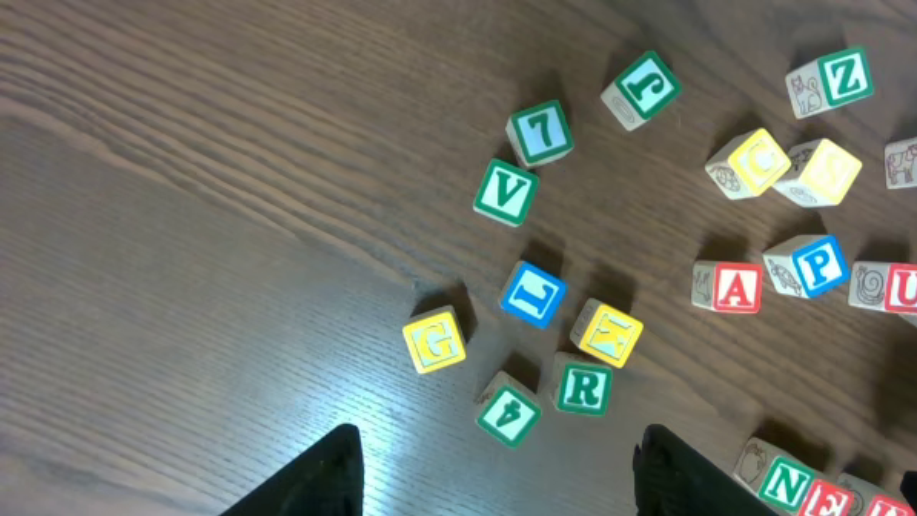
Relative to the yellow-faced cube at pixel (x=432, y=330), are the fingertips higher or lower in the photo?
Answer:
lower
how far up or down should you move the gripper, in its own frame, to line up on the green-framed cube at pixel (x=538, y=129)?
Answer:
22 mm up
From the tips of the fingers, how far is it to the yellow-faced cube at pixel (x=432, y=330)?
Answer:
197 mm
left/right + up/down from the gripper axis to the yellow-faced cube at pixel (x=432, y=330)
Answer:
36 mm left and 83 mm down
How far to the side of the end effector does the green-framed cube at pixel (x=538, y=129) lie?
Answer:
25 mm right
